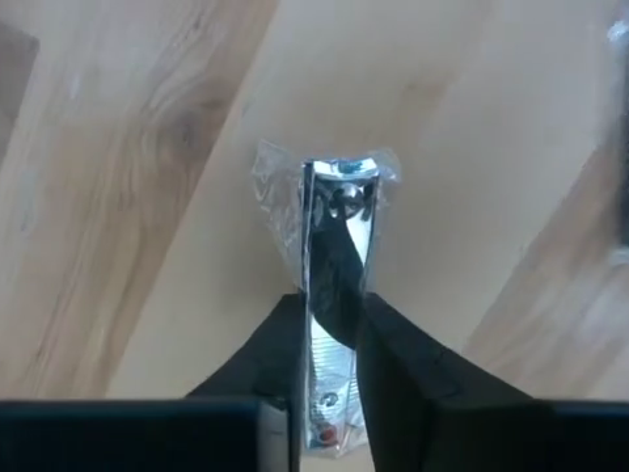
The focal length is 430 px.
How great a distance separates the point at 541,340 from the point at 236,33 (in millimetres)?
117

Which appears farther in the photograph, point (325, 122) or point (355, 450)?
point (355, 450)

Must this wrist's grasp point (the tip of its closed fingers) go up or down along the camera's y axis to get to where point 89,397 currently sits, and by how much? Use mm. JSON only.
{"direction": "down", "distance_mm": 25}

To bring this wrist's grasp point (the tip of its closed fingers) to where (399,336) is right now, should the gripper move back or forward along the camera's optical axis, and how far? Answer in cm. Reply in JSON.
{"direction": "back", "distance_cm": 3.0}

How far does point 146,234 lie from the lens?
0.105 metres

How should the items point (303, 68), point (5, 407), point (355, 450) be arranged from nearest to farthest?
point (5, 407)
point (303, 68)
point (355, 450)

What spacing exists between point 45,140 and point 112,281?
3.7 cm

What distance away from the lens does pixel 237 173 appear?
4.06 inches

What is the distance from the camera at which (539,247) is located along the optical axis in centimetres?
11.8

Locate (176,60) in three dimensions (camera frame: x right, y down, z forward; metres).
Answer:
(-0.031, -0.040, 0.094)

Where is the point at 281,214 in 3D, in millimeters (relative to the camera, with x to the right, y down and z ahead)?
(-8, -5, 106)

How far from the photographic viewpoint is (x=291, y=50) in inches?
3.81

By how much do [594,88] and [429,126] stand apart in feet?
0.138

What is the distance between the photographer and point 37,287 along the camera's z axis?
0.345 ft

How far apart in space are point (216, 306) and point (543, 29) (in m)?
0.105

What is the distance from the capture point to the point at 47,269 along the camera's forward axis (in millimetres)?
104

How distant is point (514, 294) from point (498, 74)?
59 mm

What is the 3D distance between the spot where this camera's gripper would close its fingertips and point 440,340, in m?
0.035

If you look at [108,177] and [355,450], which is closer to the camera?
[108,177]

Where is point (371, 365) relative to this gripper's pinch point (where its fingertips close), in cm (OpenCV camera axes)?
(0.6, 0.5, -2.8)

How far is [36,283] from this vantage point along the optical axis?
0.344 feet

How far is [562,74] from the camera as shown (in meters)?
0.105

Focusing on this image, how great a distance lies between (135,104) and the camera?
9.6 centimetres

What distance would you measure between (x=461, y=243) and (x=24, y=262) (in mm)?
113

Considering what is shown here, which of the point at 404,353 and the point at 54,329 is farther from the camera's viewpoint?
the point at 54,329

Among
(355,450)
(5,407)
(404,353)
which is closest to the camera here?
(5,407)

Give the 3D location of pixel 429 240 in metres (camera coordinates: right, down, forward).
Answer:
(0.030, 0.001, 0.114)
